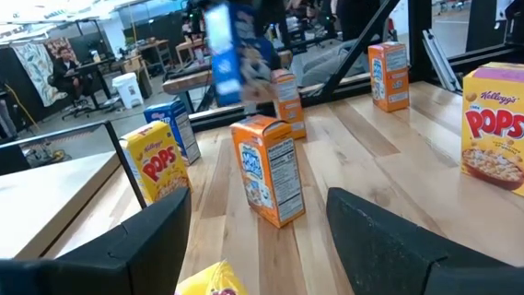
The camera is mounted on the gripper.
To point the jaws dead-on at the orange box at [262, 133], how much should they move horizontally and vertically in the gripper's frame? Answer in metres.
The alignment correction needed for the orange box at [262, 133] in the gripper's own frame is 0.017 m right and 0.036 m down.
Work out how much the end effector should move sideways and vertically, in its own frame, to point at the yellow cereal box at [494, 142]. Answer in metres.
The in-plane displacement from the gripper axis to the yellow cereal box at [494, 142] amounts to 0.265 m right and 0.044 m down.
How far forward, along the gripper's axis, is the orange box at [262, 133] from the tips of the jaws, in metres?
Counting only the direction the gripper points, the orange box at [262, 133] is ahead of the jaw tips by 0.206 m.
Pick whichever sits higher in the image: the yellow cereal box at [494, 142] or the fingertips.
In the image, the yellow cereal box at [494, 142] appears higher than the fingertips.
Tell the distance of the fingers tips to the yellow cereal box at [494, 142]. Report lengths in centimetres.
The yellow cereal box at [494, 142] lies roughly 33.6 cm from the fingertips.
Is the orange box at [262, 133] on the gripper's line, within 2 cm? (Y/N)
N
